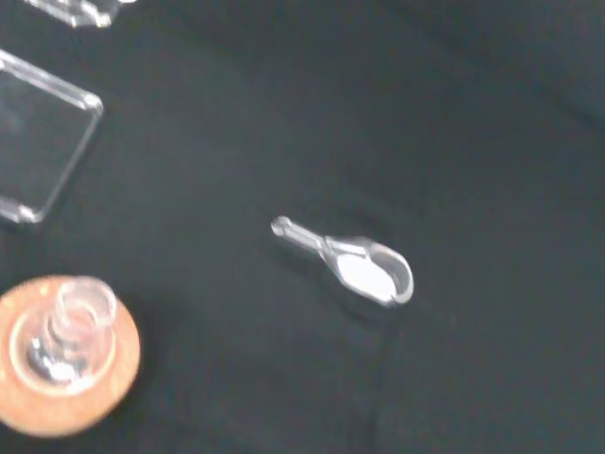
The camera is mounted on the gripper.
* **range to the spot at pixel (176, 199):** 19 in
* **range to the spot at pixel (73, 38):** 19 in
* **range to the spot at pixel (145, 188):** 18 in
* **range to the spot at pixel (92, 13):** 20 in
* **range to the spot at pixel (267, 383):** 18 in
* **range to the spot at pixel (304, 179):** 21 in
